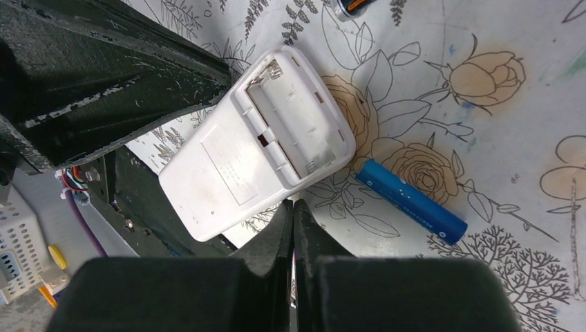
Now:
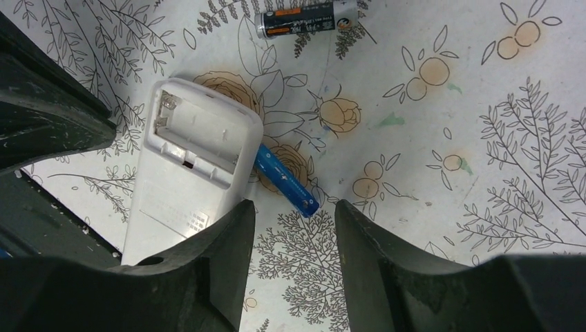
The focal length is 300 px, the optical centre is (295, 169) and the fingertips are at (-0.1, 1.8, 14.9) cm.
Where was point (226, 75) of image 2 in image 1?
[323, 79]
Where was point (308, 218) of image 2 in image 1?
[472, 239]
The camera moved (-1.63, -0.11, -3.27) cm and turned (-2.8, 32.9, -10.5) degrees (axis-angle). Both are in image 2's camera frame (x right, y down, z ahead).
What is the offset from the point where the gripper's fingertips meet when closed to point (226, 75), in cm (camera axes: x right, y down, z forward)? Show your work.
In image 1: (323, 79)
Lens distortion: small
With the camera's turn undone = (323, 79) rotated by (2.8, -32.9, 10.5) degrees = (159, 42)
Disparity in x = 159 - 226 = -67 px
Pixels from centre = 159 - 295 = -136 px
Depth = (focal length × move right - pixels from centre × move ahead) / disparity = (300 × (-1.63) - (-136) × (-3.27)) / (-67) = (-489 - 444.72) / (-67) = -933.72 / (-67) = 13.9 cm
Right of the camera = (x - centre x) × depth / focal length = (226 - 295) × 13.9 / 300 = -3.2 cm
Down from the camera = (y - centre y) × depth / focal length = (75 - 169) × 13.9 / 300 = -4.4 cm
From the fingertips = (right, down, depth) - fingertips = (-3.2, -4.4, 13.9) - (-0.1, 1.8, 14.9) = (-3.1, -6.2, -1.0) cm
Between the fingers? no
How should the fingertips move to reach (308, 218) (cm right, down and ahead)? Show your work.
In image 1: (472, 239)
Lens distortion: small
With the camera's turn undone = (472, 239) rotated by (2.8, -32.9, 10.5) degrees = (271, 227)
Disparity in x = 271 - 308 = -37 px
Pixels from centre = 271 - 295 = -24 px
Depth = (focal length × move right - pixels from centre × move ahead) / disparity = (300 × (-1.63) - (-24) × (-3.27)) / (-37) = (-489 - 78.48) / (-37) = -567.48 / (-37) = 15.3 cm
Right of the camera = (x - centre x) × depth / focal length = (308 - 295) × 15.3 / 300 = 0.7 cm
Down from the camera = (y - centre y) × depth / focal length = (218 - 169) × 15.3 / 300 = 2.5 cm
From the fingertips = (right, down, depth) - fingertips = (0.7, 2.5, 15.3) - (-0.1, 1.8, 14.9) = (0.8, 0.7, 0.4) cm
Between the fingers? yes
